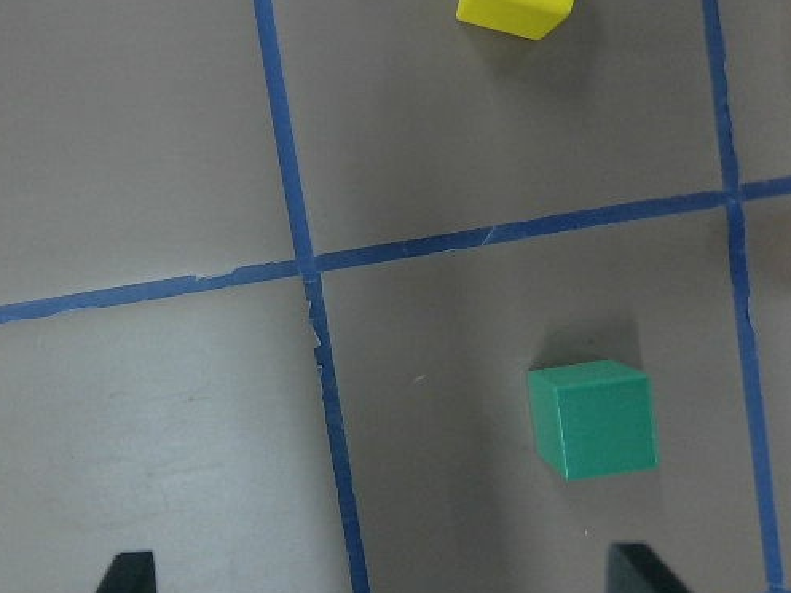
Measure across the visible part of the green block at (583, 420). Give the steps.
Physical size ≈ 5.9 cm
Endpoints: (535, 427), (651, 411)
Size in pixels = √((651 − 535)² + (427 − 411)²) = 117 px
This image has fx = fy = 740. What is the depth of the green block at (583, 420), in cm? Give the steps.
Depth = focal length × physical size / size in pixels = 740 × 5.9 / 117 = 37.3 cm
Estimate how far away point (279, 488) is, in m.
0.421
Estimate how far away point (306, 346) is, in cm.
41.5
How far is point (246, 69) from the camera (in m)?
0.403
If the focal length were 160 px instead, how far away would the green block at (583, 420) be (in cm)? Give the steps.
Depth = focal length × physical size / size in pixels = 160 × 5.9 / 117 = 8.1 cm
